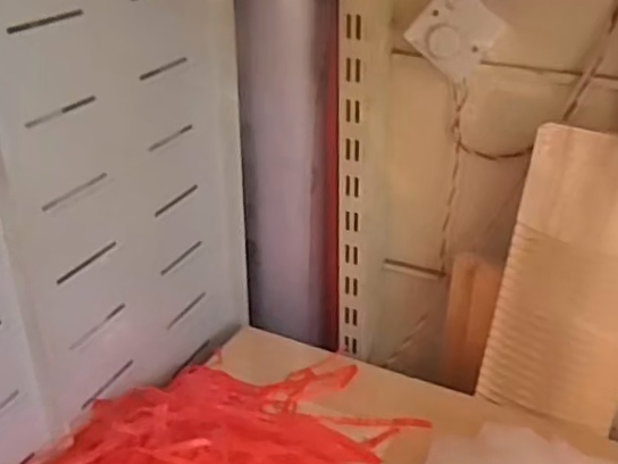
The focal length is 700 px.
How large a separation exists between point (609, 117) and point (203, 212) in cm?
48.6

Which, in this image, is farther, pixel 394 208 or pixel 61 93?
pixel 394 208

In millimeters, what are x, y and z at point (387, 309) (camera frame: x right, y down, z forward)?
(114, 113, 1012)

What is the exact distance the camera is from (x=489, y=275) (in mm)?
835

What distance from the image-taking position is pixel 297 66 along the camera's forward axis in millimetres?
888

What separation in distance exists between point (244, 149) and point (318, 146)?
104mm

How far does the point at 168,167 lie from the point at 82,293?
175mm

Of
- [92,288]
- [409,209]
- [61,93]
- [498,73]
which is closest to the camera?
[61,93]

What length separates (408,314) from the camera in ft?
3.304

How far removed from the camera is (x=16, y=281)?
0.631 m

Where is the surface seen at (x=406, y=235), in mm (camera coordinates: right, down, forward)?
(135, 6, 968)

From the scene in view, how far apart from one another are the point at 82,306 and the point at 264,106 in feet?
1.127

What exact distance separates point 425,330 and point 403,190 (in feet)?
0.630

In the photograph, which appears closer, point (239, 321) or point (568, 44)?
point (568, 44)

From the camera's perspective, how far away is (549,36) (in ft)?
2.505

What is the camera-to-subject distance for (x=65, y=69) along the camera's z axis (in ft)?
2.068

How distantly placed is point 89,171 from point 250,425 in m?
0.305

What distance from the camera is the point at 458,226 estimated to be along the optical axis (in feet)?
2.886

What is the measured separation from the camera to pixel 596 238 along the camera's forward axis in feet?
2.370

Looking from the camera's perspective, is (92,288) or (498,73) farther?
(498,73)

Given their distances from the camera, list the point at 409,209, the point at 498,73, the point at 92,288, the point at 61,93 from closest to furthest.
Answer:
the point at 61,93 < the point at 92,288 < the point at 498,73 < the point at 409,209

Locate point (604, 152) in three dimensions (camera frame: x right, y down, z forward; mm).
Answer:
(302, -81, 703)

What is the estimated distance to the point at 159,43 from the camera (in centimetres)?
74.5
